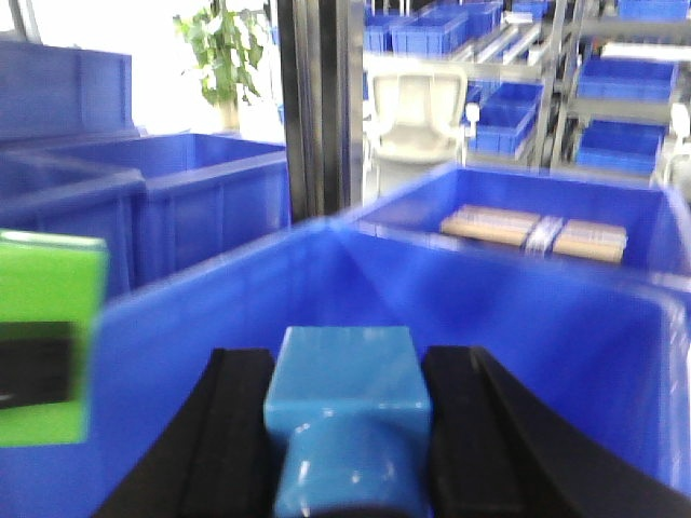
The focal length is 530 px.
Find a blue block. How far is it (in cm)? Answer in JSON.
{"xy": [349, 407], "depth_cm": 9.0}
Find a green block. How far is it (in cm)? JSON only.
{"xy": [51, 274], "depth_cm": 16.2}
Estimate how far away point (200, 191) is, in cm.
68.3
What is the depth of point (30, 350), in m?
0.148
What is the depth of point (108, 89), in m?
1.111
